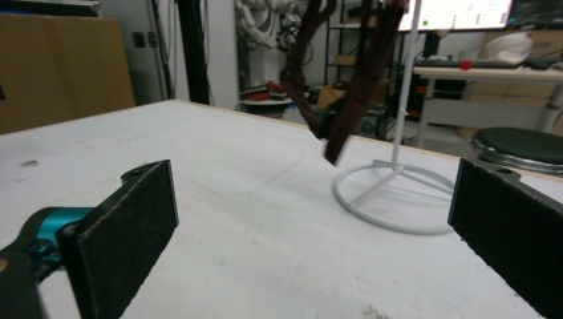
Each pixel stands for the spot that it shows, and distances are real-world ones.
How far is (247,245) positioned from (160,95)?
2.177 metres

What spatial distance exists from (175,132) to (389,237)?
395 millimetres

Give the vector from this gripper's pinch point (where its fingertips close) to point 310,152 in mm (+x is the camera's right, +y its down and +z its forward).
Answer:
(32, -17, 300)

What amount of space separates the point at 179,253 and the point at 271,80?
316.6 centimetres

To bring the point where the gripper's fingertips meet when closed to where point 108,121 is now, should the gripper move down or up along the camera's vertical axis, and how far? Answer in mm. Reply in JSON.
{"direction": "up", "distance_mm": 83}

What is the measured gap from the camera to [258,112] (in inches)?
113.82

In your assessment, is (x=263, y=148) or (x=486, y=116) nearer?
(x=263, y=148)

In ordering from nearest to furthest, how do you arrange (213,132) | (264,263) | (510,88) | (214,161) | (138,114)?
(264,263), (214,161), (213,132), (138,114), (510,88)

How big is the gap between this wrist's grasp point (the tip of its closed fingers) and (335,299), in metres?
0.110

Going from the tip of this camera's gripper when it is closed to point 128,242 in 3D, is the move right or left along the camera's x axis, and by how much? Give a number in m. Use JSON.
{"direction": "left", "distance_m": 0.044}

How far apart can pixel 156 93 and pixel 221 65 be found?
56.8 cm

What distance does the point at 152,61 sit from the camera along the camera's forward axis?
6.799 feet

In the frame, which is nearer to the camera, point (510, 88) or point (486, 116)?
point (486, 116)

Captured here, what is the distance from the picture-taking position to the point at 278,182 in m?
0.331

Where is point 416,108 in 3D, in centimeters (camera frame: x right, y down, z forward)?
(98.5, -37.1, 209.6)

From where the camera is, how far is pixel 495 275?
19.9cm

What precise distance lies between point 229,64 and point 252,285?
8.077 ft

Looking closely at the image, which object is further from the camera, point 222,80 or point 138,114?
point 222,80

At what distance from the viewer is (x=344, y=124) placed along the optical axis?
22.0 cm

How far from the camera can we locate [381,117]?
1.820 metres

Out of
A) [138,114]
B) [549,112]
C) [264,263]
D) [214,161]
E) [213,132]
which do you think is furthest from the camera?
[549,112]

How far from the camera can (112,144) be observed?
17.79 inches

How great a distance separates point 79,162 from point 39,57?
1524 millimetres

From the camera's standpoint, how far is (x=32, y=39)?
1.426 metres

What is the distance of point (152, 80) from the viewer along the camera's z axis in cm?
213.0

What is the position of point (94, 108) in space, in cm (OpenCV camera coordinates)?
(-113.1, -30.9, 174.2)

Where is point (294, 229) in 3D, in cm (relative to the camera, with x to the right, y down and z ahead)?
(1.1, 6.1, 25.2)
